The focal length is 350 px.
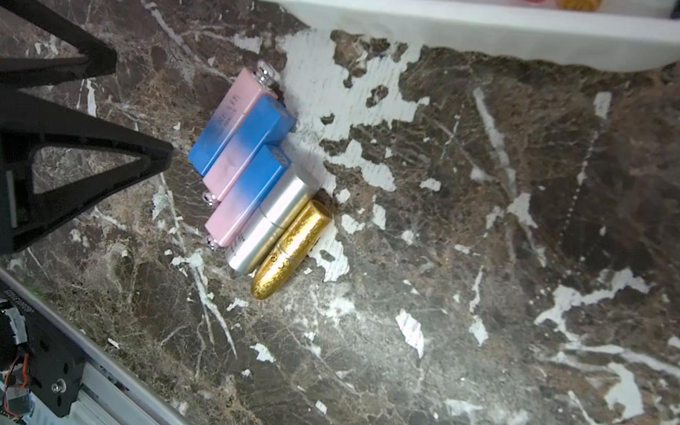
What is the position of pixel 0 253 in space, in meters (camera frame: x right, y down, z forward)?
(-0.140, 0.016, 0.143)

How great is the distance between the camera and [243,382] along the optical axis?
252mm

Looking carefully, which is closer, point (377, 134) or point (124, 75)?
point (377, 134)

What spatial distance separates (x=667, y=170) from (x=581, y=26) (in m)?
0.09

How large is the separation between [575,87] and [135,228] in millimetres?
316

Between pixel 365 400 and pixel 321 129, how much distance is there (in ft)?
0.54

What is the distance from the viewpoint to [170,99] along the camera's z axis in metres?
0.27

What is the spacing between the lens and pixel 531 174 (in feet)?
0.59

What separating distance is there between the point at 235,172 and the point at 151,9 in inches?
5.91

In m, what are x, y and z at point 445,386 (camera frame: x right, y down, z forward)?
(0.062, 0.096, 0.197)

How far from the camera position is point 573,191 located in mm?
172

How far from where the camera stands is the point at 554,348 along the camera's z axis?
17.6 cm

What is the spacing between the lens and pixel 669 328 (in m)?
0.16

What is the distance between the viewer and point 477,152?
7.44 inches

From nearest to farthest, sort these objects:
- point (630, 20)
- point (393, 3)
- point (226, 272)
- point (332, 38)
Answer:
1. point (630, 20)
2. point (393, 3)
3. point (332, 38)
4. point (226, 272)

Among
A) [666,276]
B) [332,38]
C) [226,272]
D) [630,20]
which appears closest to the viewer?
[630,20]

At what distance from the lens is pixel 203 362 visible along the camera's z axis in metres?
0.27

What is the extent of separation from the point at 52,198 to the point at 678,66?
288 mm

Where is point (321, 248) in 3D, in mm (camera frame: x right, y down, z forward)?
(-12, 23, 225)

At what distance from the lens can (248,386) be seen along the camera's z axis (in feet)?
0.82

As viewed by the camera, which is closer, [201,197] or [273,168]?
[273,168]

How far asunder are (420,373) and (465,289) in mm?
55

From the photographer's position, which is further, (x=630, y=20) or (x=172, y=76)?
(x=172, y=76)
